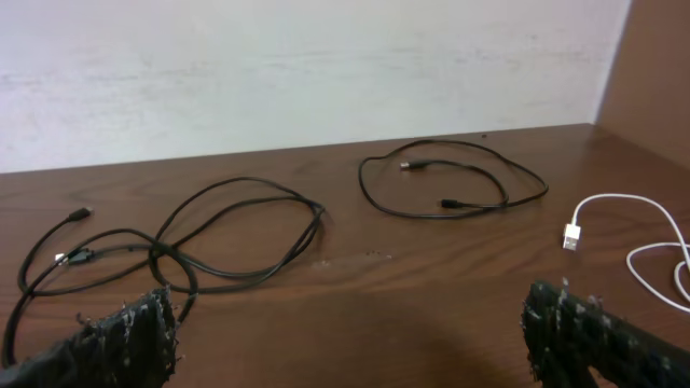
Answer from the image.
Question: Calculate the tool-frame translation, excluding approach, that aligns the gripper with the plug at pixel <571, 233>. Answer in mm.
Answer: Right by 237 mm and down by 117 mm.

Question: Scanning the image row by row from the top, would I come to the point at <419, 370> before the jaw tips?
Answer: No.

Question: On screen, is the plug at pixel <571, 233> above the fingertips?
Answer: Yes.

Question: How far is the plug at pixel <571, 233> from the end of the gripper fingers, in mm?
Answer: 357 mm.

